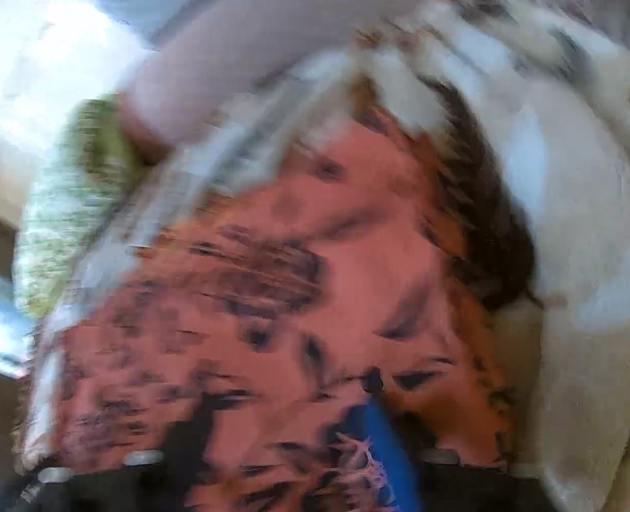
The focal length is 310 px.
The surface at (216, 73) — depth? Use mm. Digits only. 480
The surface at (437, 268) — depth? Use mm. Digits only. 130
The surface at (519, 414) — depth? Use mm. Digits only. 99
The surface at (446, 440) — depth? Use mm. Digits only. 94
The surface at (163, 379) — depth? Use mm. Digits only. 197
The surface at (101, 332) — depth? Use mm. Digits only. 288
